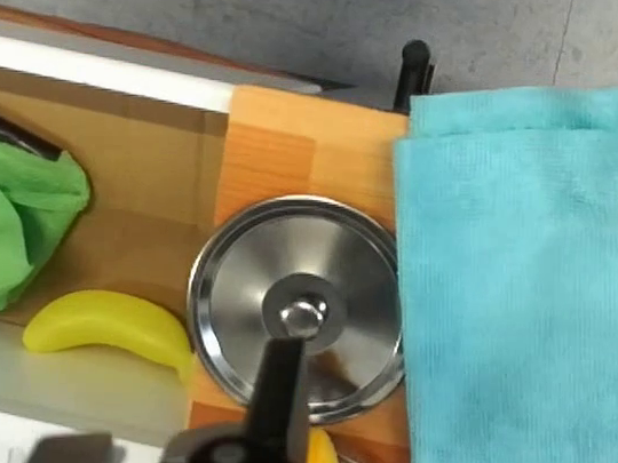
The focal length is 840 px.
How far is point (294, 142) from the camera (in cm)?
35.6
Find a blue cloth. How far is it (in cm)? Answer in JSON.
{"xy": [580, 318], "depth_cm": 34.4}
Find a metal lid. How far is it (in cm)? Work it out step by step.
Pixel: (299, 262)
Endpoints: (188, 319), (399, 303)
Size in pixels = √((399 - 188)² + (319 - 303)²) = 212 px
Actual size ≈ 9.1 cm
Distance from the camera = focal length · actual size / size in pixels = 840 · 9.1 / 212 = 36.1 cm
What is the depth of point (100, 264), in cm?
46.9
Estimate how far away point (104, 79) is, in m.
0.39
